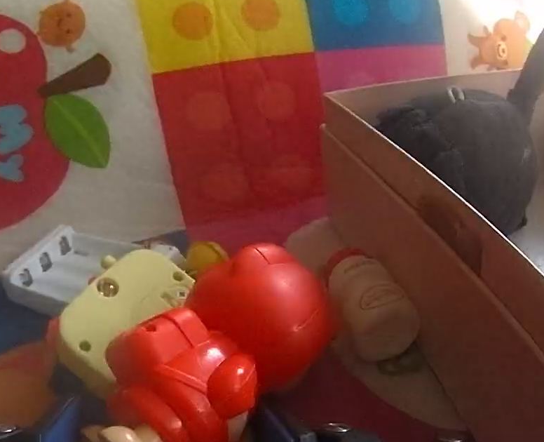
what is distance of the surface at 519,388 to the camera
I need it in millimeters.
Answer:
About 125 mm.
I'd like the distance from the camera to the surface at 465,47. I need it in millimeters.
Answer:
The surface at 465,47 sits about 338 mm away.
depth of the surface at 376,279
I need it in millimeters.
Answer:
It's roughly 192 mm from the lens.
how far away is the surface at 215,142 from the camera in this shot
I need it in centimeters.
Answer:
Roughly 29 cm.
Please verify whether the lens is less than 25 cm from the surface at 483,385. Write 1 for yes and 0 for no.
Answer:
1
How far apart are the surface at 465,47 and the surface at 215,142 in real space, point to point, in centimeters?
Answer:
It's about 19 cm.
